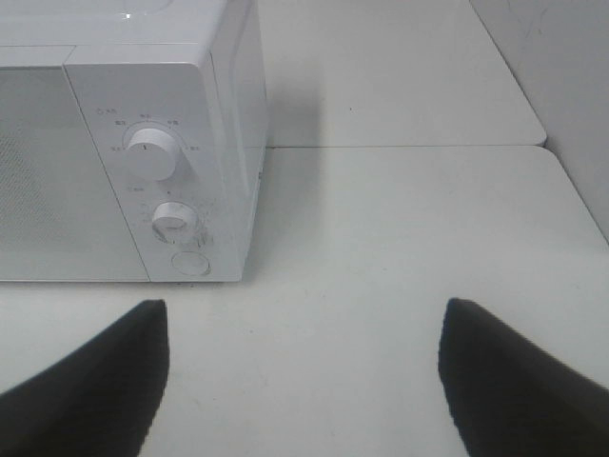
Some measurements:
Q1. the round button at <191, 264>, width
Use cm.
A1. about 3.5 centimetres

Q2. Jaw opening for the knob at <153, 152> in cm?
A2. about 3.5 centimetres

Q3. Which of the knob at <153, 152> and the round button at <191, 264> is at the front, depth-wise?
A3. the knob

